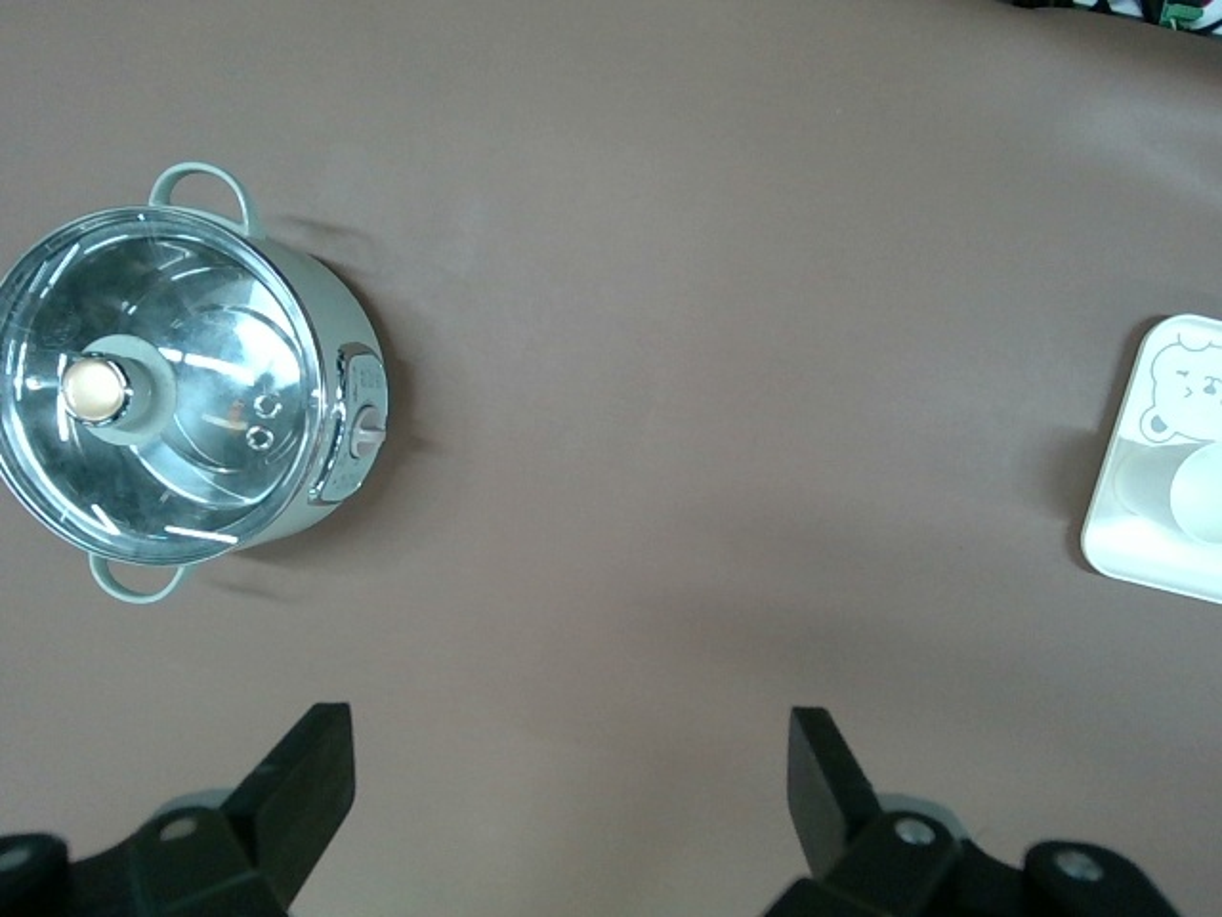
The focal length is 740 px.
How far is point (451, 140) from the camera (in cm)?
60.7
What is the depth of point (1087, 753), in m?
0.64
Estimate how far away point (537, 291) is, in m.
0.62
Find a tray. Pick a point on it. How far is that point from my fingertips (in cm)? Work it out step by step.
Where the fingertips would meet: at (570, 746), depth ≈ 16.4 cm
Tray: at (1144, 543), depth ≈ 60.6 cm
Forward = object depth - fingertip depth = 60.6 - 16.4 = 44.2 cm
Right of the fingertips ≈ 44.6 cm
Down from the fingertips ≈ 0.1 cm
Total distance = √(forward² + right² + down²) = √(44.2² + 44.6² + 0.1²) = 62.8 cm
